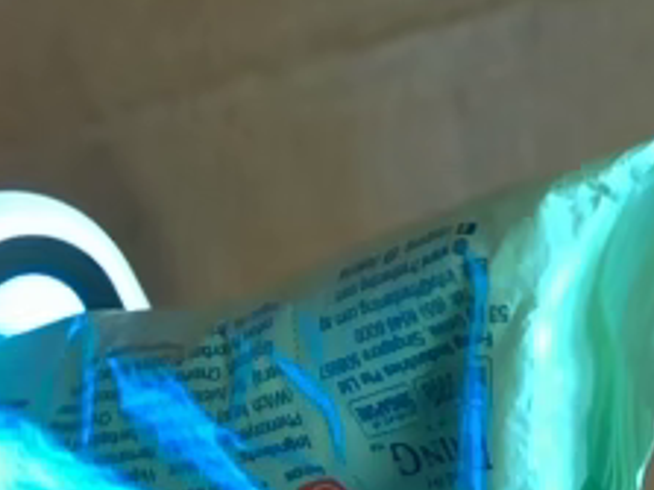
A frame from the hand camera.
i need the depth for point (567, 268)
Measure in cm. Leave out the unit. 9.1
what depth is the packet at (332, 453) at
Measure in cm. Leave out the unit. 10.3
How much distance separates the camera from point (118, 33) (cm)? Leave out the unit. 23.6
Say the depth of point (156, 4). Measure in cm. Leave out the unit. 23.0
